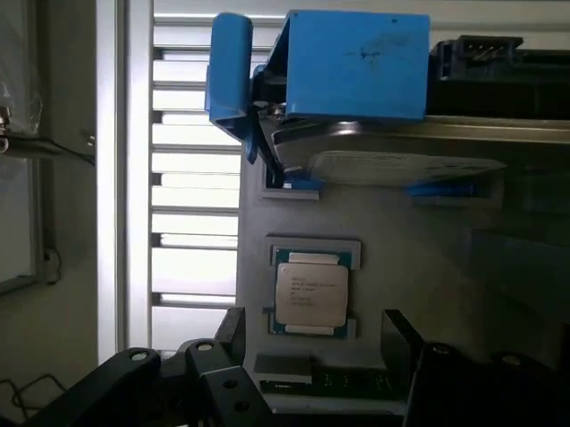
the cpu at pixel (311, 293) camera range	8 in
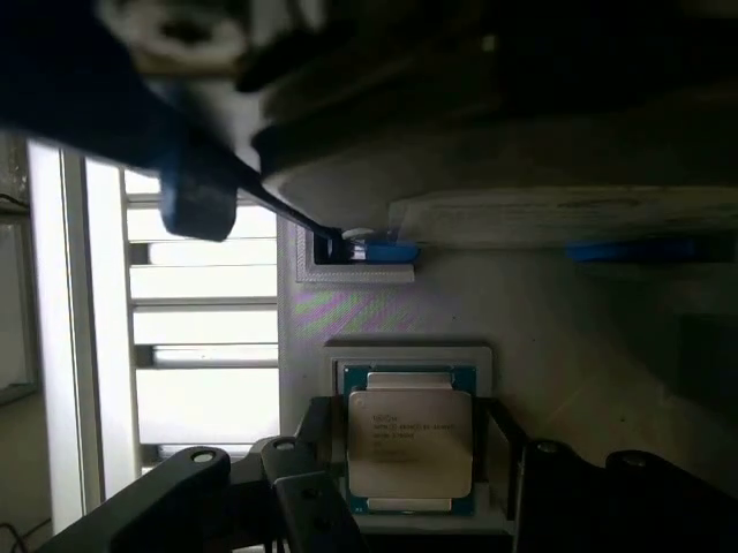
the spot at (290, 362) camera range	7 in
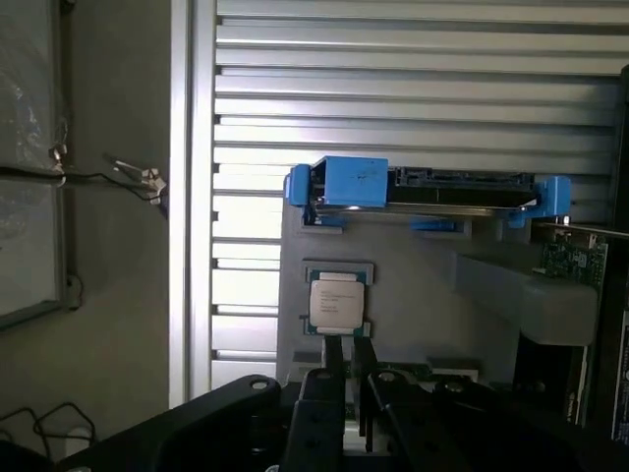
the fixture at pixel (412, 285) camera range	12 in
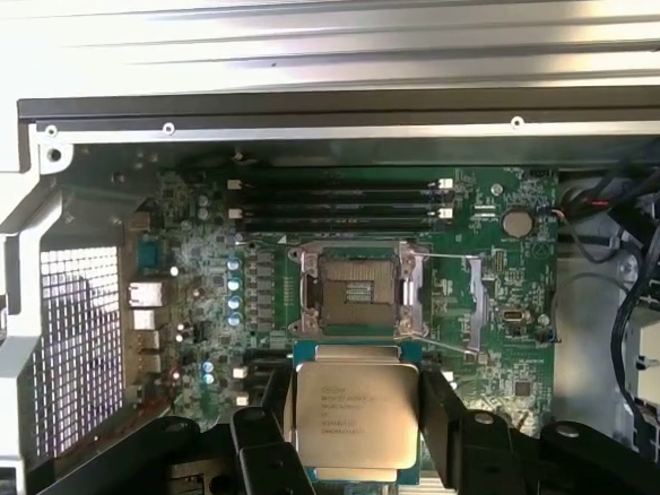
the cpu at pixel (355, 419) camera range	5 in
